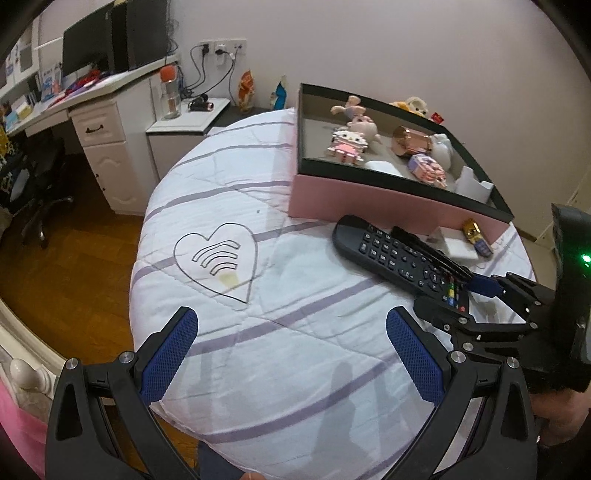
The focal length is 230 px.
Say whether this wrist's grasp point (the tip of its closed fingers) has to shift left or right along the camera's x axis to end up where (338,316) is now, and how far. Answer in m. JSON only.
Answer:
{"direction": "right", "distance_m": 0.034}

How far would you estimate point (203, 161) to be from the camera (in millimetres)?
227

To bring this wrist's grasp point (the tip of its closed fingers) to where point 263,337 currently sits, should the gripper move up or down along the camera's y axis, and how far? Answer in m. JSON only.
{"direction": "down", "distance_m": 0.025}

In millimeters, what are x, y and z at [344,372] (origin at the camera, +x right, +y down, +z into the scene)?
(35, 83, 125)

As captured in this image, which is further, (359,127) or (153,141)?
(153,141)

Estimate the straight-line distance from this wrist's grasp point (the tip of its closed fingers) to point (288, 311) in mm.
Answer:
19

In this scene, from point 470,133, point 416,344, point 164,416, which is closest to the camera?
point 416,344

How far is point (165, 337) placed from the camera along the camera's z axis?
0.259ft

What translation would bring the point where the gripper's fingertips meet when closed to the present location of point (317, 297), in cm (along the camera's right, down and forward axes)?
(2.0, 0.3, 2.5)

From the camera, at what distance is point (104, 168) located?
2.456ft

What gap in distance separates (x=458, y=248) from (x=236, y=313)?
8.35 inches

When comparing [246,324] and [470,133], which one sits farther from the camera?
[470,133]

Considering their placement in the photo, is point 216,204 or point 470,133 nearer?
point 216,204

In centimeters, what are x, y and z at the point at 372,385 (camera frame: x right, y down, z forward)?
(5.4, 9.4, 12.1)

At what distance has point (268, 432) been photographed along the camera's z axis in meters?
0.098

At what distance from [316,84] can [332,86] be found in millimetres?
84

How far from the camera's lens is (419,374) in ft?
0.230

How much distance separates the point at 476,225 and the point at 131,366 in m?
0.288

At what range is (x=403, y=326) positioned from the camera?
0.292 ft

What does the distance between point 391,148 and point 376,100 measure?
0.289 feet

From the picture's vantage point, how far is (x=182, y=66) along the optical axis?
83.2 centimetres

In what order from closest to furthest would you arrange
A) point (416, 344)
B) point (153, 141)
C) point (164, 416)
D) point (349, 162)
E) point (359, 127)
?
point (416, 344), point (164, 416), point (349, 162), point (359, 127), point (153, 141)

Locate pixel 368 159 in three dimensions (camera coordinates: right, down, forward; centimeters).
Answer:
(10.3, -10.9, 27.3)

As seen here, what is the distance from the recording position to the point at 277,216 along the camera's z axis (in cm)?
19.5

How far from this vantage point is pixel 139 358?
0.064 meters

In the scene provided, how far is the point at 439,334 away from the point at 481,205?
0.141 metres

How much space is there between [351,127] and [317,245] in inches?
7.61
